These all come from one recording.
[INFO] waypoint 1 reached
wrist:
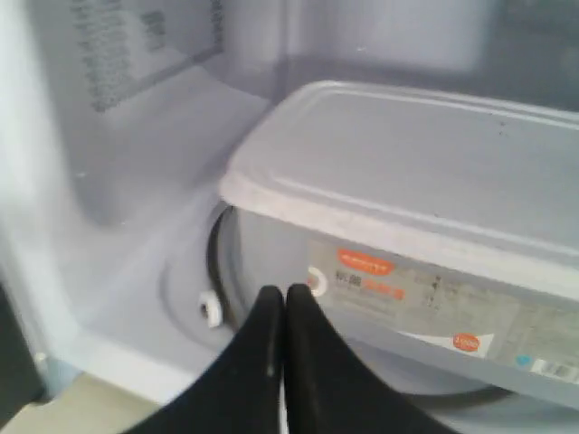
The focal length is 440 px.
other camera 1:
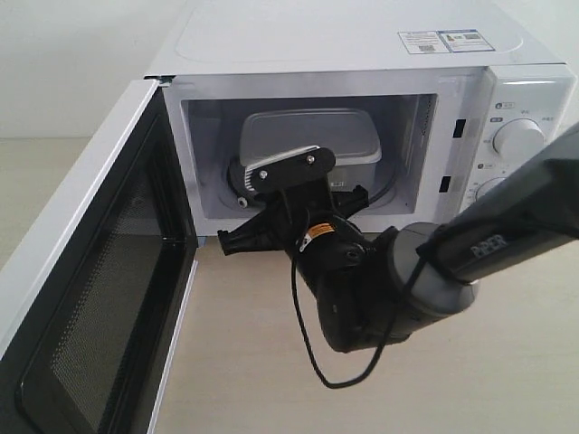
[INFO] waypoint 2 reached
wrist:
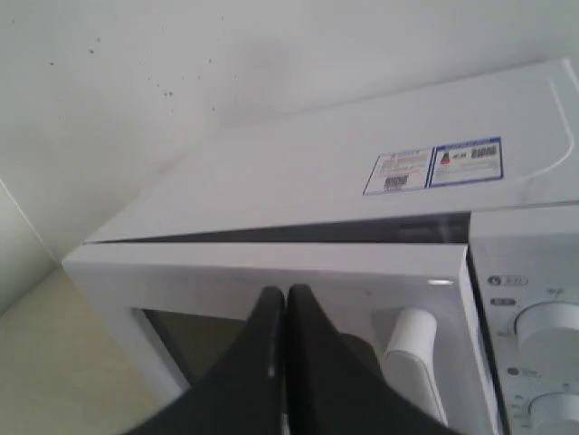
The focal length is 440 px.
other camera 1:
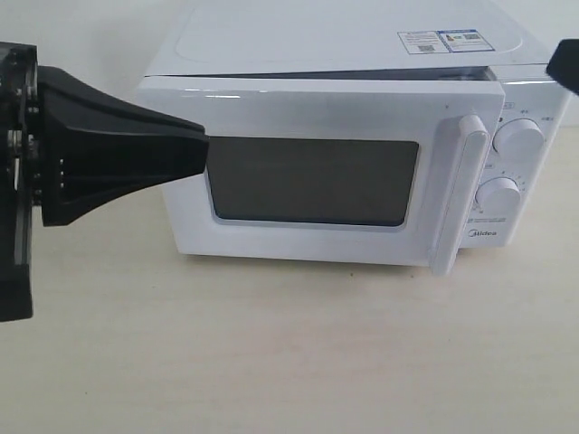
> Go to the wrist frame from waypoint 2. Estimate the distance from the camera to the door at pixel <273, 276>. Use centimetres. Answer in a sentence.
The distance from the camera to the door at pixel <273, 276> is 30.1 cm.
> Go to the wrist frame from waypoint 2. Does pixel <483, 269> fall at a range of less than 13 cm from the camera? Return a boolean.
false
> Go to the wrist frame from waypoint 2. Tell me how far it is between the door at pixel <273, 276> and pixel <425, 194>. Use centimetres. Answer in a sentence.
The vector from the door at pixel <273, 276> to pixel <425, 194> has a length of 11.7 cm.
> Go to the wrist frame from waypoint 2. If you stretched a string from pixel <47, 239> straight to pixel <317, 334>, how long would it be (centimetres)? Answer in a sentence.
The distance from pixel <47, 239> to pixel <317, 334> is 110.8 cm.
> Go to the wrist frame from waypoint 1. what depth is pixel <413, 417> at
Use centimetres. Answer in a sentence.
The estimated depth of pixel <413, 417> from the camera is 6.3 cm.
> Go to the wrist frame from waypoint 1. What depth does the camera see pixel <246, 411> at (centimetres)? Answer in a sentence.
Relative to the camera, pixel <246, 411> sits at a depth of 6.3 cm.
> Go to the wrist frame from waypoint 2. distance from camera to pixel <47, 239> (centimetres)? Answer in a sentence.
Seen from the camera, pixel <47, 239> lies at a depth of 104.2 cm.
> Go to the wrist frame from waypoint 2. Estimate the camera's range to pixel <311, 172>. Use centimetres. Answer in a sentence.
The range from the camera to pixel <311, 172> is 40.9 cm.
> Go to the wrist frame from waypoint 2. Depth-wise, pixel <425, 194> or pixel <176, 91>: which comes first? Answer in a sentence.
Between pixel <425, 194> and pixel <176, 91>, the lens is nearest to pixel <425, 194>.
